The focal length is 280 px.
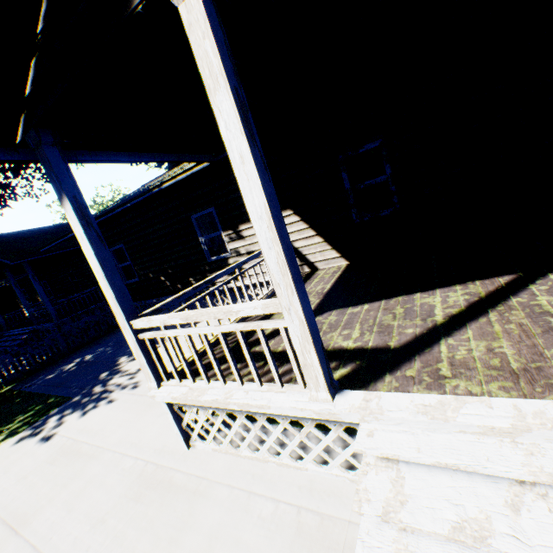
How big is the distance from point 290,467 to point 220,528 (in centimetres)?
90

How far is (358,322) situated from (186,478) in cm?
304

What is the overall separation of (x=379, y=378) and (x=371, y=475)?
2.81 feet

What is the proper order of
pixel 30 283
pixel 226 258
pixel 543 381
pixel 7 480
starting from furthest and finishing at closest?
pixel 30 283 > pixel 226 258 > pixel 7 480 > pixel 543 381

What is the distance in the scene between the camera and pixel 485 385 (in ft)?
7.29

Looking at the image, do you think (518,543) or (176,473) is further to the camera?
(176,473)

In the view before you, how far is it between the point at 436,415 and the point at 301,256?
5.93m

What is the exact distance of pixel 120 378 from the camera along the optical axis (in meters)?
7.38

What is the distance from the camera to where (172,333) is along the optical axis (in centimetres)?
331

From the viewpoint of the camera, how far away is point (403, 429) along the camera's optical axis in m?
2.10

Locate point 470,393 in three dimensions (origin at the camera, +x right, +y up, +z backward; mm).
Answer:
(1540, -930, -2195)

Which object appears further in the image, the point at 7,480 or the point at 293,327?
the point at 7,480

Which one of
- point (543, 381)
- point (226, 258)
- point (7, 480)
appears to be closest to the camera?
point (543, 381)

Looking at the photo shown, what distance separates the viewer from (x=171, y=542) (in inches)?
112

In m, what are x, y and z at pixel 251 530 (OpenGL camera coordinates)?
(-0.25, -2.48, -2.70)

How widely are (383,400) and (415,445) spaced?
40 cm

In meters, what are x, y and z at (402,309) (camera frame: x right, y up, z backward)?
(1.76, -0.47, -3.87)

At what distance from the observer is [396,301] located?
4164 mm

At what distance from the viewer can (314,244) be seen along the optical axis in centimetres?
743

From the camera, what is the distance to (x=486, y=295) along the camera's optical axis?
11.5ft

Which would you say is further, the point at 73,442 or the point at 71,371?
the point at 71,371

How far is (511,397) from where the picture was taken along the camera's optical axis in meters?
2.05

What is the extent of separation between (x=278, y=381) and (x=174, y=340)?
142 cm
